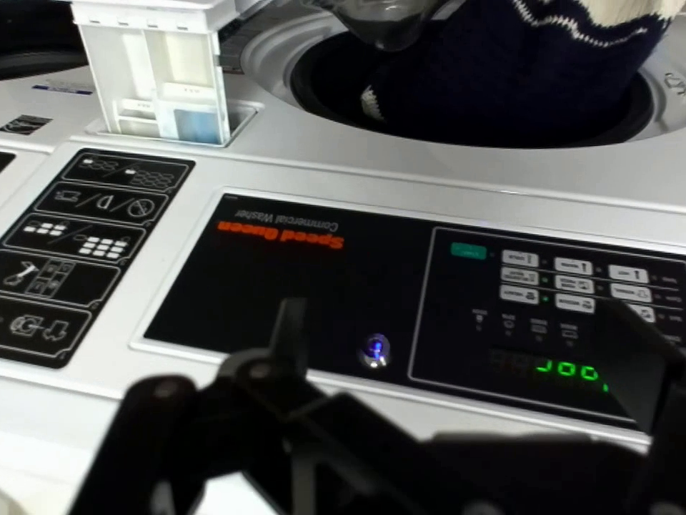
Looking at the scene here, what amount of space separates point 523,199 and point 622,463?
33.0 cm

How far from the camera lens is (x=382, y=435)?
0.288ft

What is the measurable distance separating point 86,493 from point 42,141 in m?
0.508

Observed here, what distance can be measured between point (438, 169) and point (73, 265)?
0.285 metres

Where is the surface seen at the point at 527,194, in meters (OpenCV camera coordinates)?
(0.142, -0.049, 0.403)

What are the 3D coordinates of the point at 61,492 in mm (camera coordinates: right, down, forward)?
(-168, 141, 315)

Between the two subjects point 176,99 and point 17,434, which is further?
point 176,99

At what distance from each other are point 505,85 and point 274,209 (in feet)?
1.515

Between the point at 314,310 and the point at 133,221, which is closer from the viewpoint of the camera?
the point at 314,310

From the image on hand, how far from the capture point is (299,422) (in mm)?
92

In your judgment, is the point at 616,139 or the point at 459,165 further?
the point at 616,139

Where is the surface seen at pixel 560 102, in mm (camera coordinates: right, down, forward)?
(289, -206, 695)

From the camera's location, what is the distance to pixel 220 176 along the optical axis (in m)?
0.430

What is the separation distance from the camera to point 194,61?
1.484ft

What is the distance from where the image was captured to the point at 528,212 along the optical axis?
0.386 meters

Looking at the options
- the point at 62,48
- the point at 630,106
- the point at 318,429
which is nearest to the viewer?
the point at 318,429

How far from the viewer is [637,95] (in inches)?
24.11

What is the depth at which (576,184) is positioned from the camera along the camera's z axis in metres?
0.410

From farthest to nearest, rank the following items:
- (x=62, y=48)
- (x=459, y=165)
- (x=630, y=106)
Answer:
(x=62, y=48), (x=630, y=106), (x=459, y=165)

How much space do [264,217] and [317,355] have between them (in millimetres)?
129

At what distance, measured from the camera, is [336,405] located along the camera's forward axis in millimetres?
95

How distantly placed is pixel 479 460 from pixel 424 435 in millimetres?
197

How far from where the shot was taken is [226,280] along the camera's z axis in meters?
0.353
